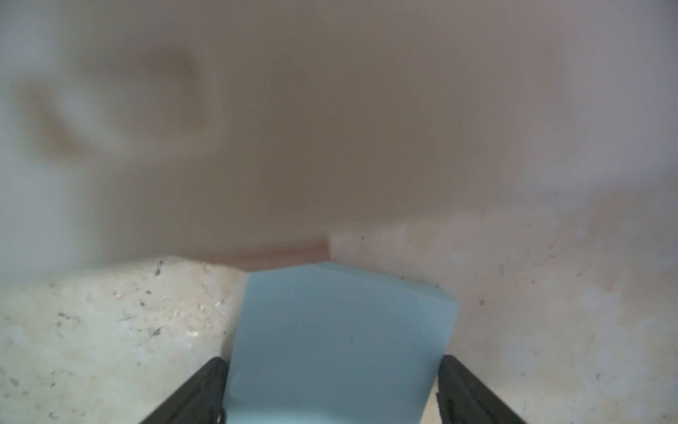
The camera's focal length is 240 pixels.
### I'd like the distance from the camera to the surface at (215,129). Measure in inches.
3.2

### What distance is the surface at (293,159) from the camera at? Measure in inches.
3.3

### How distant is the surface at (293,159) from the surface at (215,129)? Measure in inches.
1.1

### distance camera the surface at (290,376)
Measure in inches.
3.3

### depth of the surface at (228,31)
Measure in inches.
3.0

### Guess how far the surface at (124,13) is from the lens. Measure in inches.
3.0

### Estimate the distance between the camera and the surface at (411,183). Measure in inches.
3.5

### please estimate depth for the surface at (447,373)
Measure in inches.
3.3

